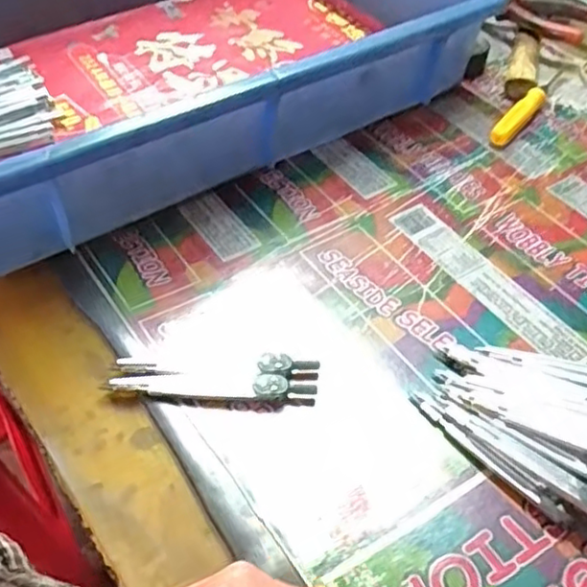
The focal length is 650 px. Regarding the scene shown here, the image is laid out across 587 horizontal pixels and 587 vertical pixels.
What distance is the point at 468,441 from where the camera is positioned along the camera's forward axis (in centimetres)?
32.6

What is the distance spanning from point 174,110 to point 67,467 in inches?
8.07

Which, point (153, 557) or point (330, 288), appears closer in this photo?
point (153, 557)

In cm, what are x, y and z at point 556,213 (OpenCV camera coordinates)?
(17.9, -5.3, 45.7)

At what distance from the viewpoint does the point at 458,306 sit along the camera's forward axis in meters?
0.40

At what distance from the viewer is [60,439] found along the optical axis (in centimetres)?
32.1

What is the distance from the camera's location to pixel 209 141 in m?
0.41

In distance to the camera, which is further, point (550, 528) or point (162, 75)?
point (162, 75)

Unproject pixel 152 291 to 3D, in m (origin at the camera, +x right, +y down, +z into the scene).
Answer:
(-0.085, -0.001, 0.393)

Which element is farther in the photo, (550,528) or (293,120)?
(293,120)

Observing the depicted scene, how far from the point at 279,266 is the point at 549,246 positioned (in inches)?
6.96

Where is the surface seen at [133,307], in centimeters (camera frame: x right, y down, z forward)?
(-9.5, 0.9, 38.3)

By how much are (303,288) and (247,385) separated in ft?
0.27

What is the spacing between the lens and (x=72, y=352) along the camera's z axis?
35.9 centimetres

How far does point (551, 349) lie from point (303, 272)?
152 millimetres

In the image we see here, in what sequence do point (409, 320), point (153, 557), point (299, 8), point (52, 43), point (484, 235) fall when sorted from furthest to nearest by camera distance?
point (299, 8) → point (52, 43) → point (484, 235) → point (409, 320) → point (153, 557)

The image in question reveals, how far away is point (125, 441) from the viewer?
0.32m

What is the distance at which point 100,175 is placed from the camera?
0.37m

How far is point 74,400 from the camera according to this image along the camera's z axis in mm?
339

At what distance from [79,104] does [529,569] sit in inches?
17.64

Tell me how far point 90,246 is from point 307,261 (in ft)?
0.45

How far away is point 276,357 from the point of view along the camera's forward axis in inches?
13.82

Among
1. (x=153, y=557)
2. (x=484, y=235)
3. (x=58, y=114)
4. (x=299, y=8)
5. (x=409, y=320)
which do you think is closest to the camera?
(x=153, y=557)
